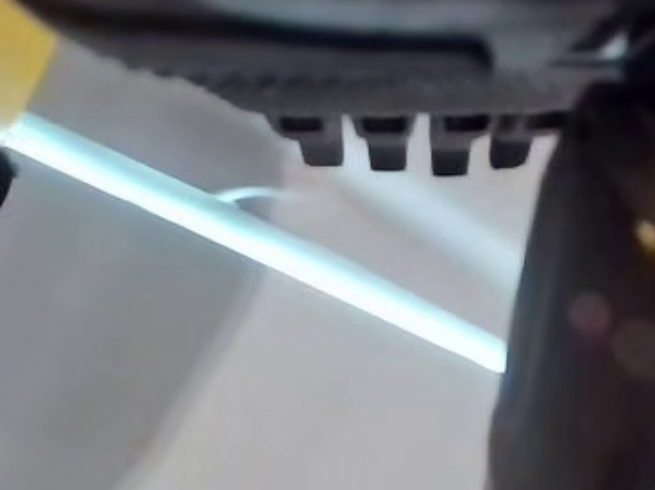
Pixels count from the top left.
What is the Euclidean distance between the spot at pixel 457,142 and the spot at pixel 569,158? Reply in plain English. -> The actual distance between the spot at pixel 457,142 and the spot at pixel 569,158 is close to 1.9 inches.
Looking at this photo, what's the depth of the spot at pixel 391,63? Reply in plain English. -> From where the picture was taken, the spot at pixel 391,63 is about 2.2 inches away.
Which sits closer to the camera, the spot at pixel 546,174 or the spot at pixel 457,142, in this frame? Reply in plain English. -> Depth-wise, of the spot at pixel 546,174 and the spot at pixel 457,142, the nearer is the spot at pixel 546,174.
What is the distance between the camera and the spot at pixel 569,158? Reply in plain English. -> The distance between the lens and the spot at pixel 569,158 is 2.3 inches.
distance camera the spot at pixel 521,356
Reply in plain English. -> The depth of the spot at pixel 521,356 is 2.4 inches.
Now find how far the spot at pixel 521,356 is from the spot at pixel 391,63. Reply in plain English. -> The distance separating the spot at pixel 391,63 and the spot at pixel 521,356 is roughly 1.4 inches.
closest to cam between the spot at pixel 328,154 and the spot at pixel 315,92? Reply in plain English. -> Between the spot at pixel 328,154 and the spot at pixel 315,92, the one closer to the camera is the spot at pixel 315,92.
Please give distance of the spot at pixel 328,154 from the spot at pixel 315,92. Reply in plain English. -> Straight-line distance, the spot at pixel 328,154 to the spot at pixel 315,92: 2.5 inches.
